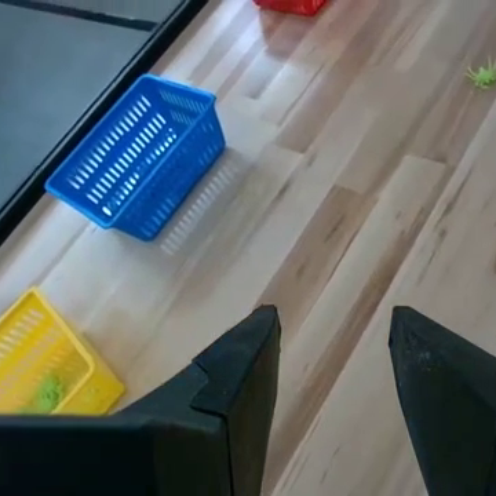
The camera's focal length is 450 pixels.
To set a sponge in the same half of the image as the blue basket @ <126, 178>, should the robot put it in the left or right half?
left
Should the camera pan left to bring the blue basket @ <126, 178> to the centre of the shot?
yes
